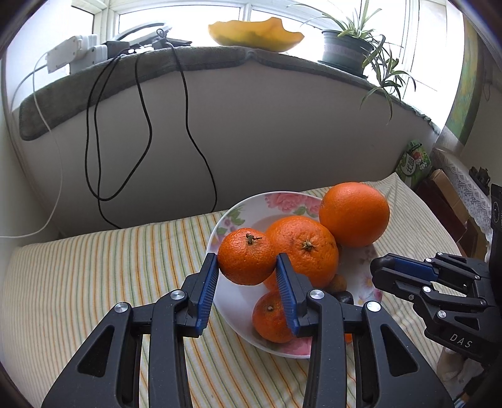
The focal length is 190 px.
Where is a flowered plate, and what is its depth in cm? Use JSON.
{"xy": [251, 204], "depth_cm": 21.1}
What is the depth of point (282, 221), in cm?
16.1
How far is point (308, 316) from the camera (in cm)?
6.9
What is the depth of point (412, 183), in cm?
58.5
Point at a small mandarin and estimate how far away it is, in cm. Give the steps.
Pixel: (246, 256)
Opposite edges: (218, 253), (275, 259)
Apparent span = √((275 - 218)² + (259 - 253)²) = 57 px
Physical span ≈ 3.4 cm
Distance = focal length × physical span / apparent span = 190 × 3.4 / 57 = 11.3 cm
